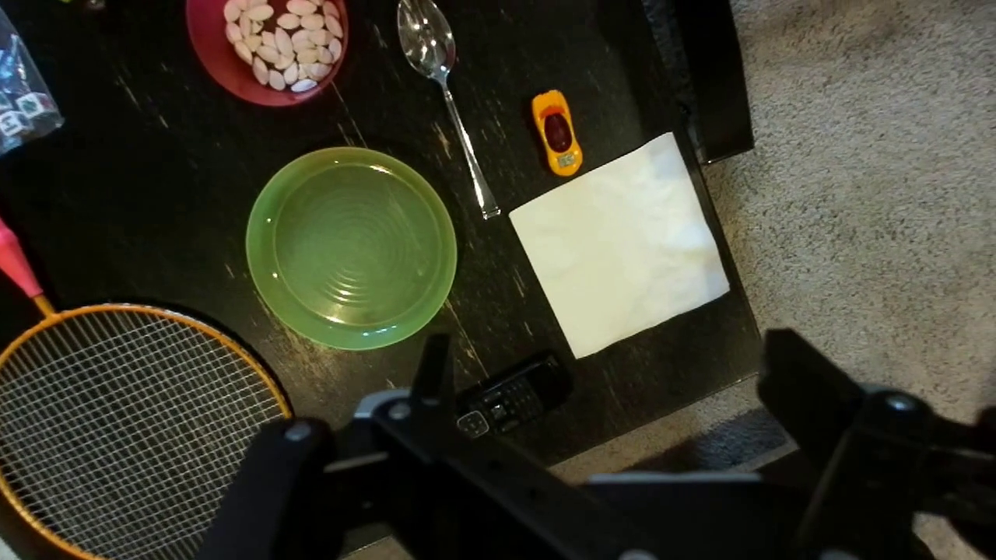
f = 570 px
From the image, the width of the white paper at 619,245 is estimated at 16.7 centimetres.
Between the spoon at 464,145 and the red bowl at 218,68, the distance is 21.4 centimetres.
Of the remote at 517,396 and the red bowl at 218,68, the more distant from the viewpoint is the remote.
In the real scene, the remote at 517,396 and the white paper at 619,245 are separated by 17.9 centimetres, point to point.
